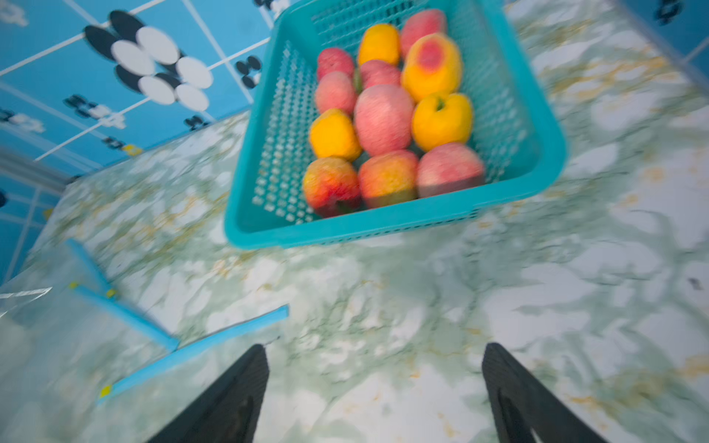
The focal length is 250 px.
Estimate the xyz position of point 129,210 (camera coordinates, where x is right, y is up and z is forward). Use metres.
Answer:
(-0.442, 0.010, 0.457)

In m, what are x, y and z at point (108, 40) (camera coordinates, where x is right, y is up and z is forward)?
(-0.415, 0.262, 0.394)

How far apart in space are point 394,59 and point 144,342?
0.479 m

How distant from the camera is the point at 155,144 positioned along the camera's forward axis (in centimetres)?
54.2

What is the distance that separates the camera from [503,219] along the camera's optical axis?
250mm

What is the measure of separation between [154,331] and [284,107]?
0.316 m

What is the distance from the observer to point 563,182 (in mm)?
247

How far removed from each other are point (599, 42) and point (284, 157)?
414 mm

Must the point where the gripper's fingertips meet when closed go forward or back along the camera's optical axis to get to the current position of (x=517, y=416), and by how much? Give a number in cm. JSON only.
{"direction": "back", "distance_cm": 2.0}

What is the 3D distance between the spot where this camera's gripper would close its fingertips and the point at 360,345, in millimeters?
156

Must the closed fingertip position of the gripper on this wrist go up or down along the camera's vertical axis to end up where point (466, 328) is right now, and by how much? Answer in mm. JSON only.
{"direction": "down", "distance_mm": 41}

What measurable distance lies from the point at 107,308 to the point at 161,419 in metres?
0.202

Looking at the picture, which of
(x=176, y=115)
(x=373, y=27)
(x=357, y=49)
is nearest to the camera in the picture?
(x=373, y=27)

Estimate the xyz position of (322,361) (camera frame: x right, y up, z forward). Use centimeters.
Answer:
(-4.4, -13.1, 24.1)

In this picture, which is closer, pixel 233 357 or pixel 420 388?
pixel 420 388

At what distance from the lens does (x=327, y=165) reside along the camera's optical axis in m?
0.264

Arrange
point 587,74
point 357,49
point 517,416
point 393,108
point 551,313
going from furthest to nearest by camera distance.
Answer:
point 357,49 > point 587,74 > point 393,108 > point 551,313 > point 517,416

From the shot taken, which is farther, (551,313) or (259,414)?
(551,313)

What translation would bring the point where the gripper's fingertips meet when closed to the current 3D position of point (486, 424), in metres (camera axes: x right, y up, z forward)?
(0.088, -0.096, 0.092)

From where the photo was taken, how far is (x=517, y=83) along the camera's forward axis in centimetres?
18.7

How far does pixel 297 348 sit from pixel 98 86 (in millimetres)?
575

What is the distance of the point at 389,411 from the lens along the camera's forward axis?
0.208 m

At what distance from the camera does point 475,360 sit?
206 mm

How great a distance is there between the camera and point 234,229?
0.207 m

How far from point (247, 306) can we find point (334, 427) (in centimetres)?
15.5

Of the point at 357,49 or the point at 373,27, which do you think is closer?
the point at 373,27

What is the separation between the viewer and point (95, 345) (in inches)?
13.25
